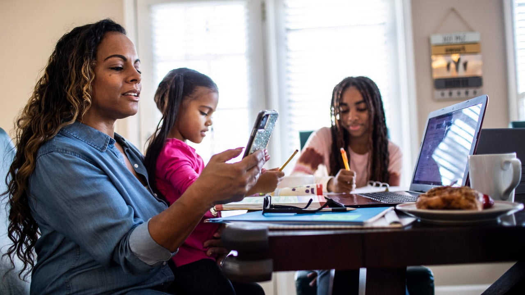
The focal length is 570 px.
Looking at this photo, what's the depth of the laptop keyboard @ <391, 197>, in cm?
121.0
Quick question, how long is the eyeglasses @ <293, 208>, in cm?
14.3
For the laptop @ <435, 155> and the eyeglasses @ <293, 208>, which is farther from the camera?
laptop
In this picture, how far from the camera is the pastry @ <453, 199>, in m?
0.792
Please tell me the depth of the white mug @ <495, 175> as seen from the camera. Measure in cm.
93.3
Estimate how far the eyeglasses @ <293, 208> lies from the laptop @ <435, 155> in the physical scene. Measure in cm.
52.2
